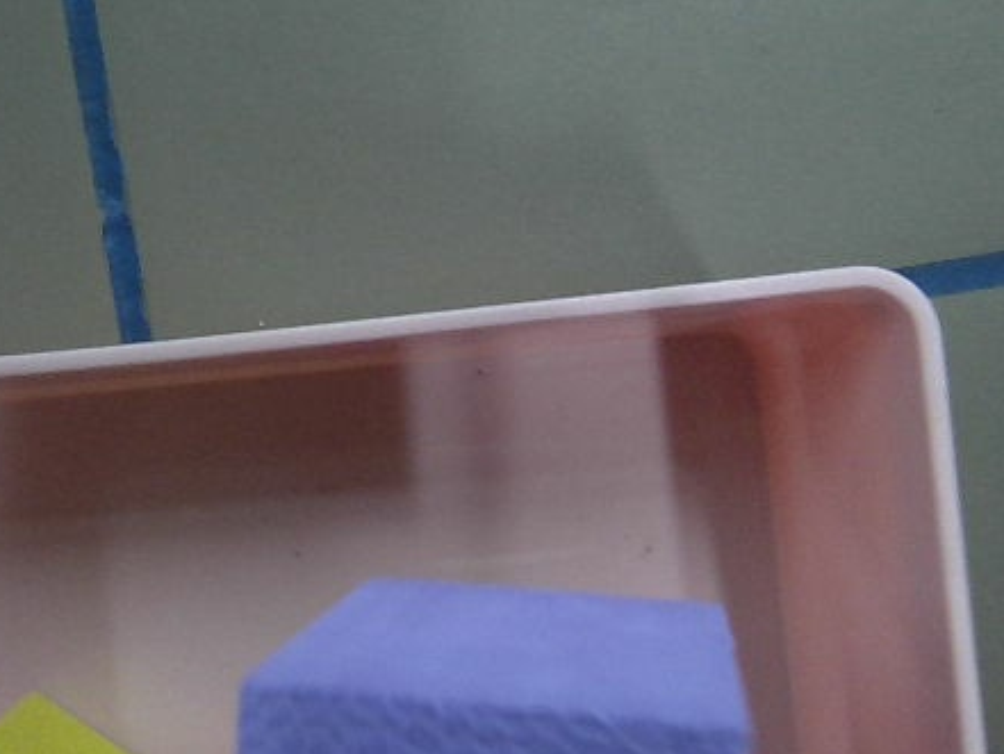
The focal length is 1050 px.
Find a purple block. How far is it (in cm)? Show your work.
Location: (442, 725)
Edges: (242, 726), (747, 726)
Size in the image = 747 − 242 = 505 px
Actual size ≈ 6.1 cm
Depth = focal length × actual size ÷ size in the image = 1050 × 6.1 ÷ 505 = 12.7 cm
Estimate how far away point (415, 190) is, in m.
0.324
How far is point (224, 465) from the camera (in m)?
0.324
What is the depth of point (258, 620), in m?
0.322
